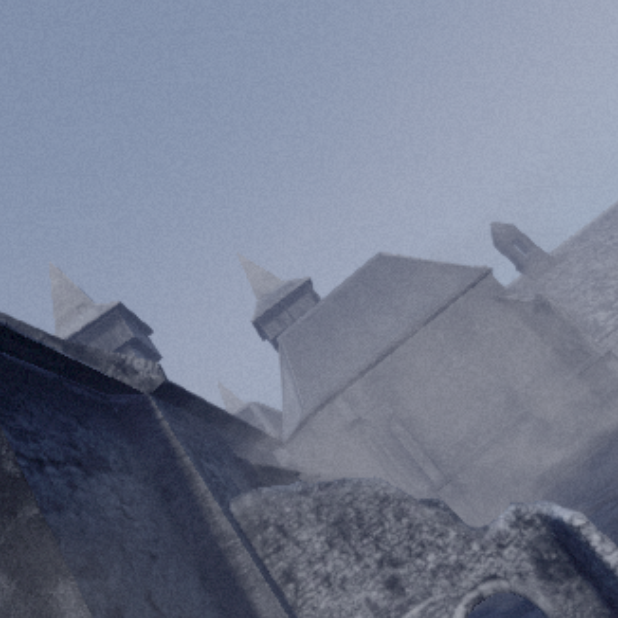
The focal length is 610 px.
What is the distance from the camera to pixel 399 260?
2997cm

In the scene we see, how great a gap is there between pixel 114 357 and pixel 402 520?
5.62 meters

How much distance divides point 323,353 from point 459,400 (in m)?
6.51

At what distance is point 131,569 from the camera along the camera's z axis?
7036 millimetres

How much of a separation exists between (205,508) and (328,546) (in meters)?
2.08

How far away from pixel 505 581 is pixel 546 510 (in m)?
1.22

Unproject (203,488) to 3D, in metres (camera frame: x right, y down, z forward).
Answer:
(-1.80, 2.94, 10.10)

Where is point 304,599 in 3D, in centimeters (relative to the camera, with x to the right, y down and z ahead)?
(-15, 460, 1000)

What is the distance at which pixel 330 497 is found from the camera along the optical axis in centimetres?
1028

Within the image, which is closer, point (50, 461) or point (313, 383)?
point (50, 461)

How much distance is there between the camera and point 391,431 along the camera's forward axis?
82.4ft

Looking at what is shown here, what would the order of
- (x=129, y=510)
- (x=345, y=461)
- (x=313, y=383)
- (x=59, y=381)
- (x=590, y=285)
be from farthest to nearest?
1. (x=590, y=285)
2. (x=313, y=383)
3. (x=345, y=461)
4. (x=59, y=381)
5. (x=129, y=510)

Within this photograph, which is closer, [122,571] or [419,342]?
[122,571]

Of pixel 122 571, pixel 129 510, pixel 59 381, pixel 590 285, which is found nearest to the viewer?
pixel 122 571

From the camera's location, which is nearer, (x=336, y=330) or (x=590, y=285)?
(x=336, y=330)

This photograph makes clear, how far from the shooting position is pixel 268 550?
1023 centimetres

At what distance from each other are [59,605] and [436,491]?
2290 centimetres

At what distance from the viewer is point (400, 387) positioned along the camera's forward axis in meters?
26.5

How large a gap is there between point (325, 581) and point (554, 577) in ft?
11.0

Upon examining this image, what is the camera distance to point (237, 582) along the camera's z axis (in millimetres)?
9633

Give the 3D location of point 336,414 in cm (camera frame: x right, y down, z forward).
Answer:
(101, 451, 2698)

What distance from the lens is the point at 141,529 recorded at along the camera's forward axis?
26.6 feet

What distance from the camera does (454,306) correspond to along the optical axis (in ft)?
87.4
